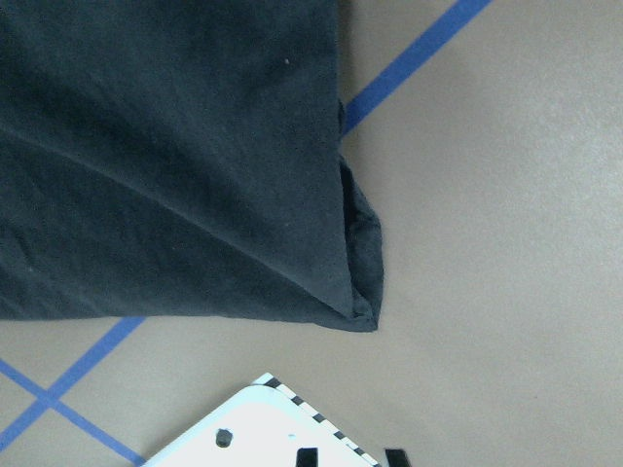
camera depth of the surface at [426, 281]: 9 inches
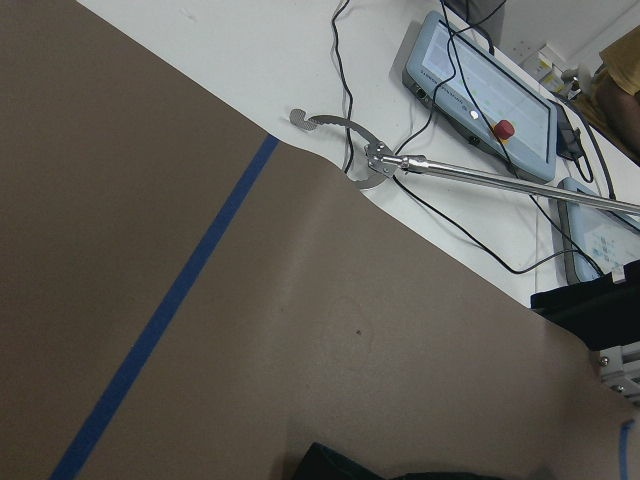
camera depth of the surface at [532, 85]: 35 inches
